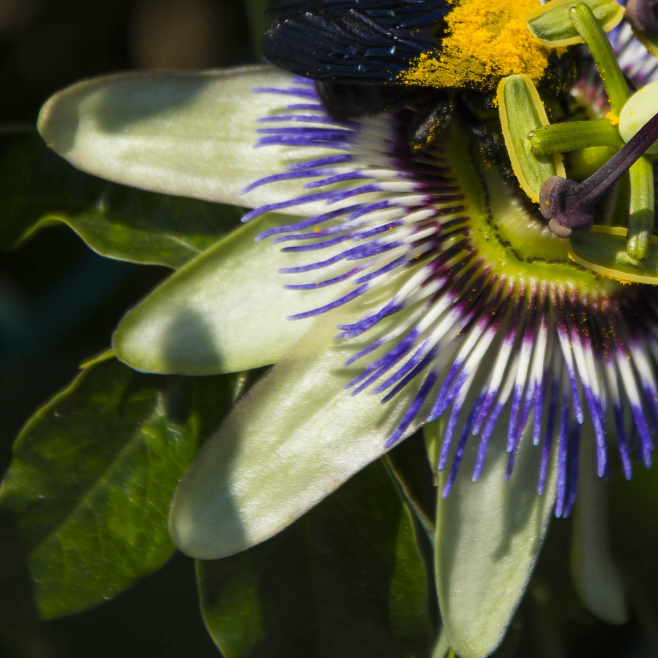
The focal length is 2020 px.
the passion flower bloom seen at (430, 295) camera range ... 17.1 cm
viewer distance to pixel (479, 83) ... 16.4 cm
the pale green petal seen at (173, 131) depth (from camera) ... 16.6 cm
the black carpenter bee seen at (417, 44) depth ... 16.2 cm
point-to-point distance the pale green petal seen at (173, 131)–the passion flower bloom seen at (430, 295) ... 2.6 cm
